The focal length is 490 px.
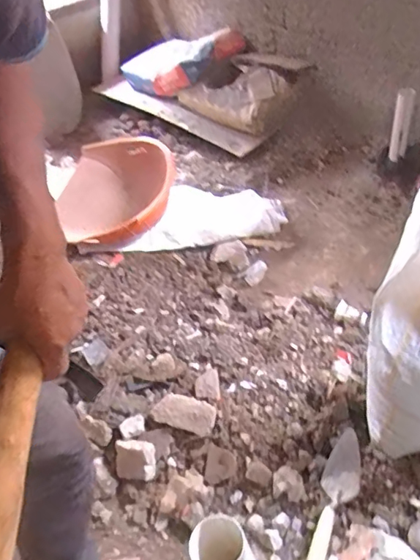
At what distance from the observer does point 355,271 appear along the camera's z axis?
57.19 inches

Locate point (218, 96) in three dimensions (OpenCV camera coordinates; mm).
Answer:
(34, -678, 1820)

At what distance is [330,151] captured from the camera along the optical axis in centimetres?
178.4

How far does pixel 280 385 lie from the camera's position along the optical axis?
3.976 ft

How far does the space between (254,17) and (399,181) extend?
2.802 feet

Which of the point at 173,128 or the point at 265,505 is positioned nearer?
the point at 265,505

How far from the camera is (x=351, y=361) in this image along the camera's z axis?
121.3 cm

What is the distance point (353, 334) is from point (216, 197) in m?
0.673

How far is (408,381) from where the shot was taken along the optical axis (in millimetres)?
883

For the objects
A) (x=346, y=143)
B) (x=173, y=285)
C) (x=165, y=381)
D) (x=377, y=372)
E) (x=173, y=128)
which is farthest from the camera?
(x=173, y=128)

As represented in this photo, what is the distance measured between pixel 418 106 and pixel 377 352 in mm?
890

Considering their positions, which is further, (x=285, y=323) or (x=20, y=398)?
(x=285, y=323)

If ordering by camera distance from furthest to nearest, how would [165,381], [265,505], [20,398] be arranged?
[165,381]
[265,505]
[20,398]

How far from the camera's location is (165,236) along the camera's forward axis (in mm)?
1549

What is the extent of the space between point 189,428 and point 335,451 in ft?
1.102

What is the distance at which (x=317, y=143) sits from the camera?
1801mm

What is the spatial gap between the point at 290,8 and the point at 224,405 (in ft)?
4.647

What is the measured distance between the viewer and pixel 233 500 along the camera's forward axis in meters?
1.093

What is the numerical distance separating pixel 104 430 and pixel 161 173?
74.7 centimetres

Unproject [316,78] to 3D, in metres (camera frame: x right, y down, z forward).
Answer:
(0.392, -0.740, 1.764)

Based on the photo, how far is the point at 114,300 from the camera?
1.370 metres

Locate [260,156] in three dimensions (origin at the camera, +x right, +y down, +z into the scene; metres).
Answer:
(0.191, -0.460, 1.807)

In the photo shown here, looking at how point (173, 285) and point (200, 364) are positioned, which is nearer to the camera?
point (200, 364)
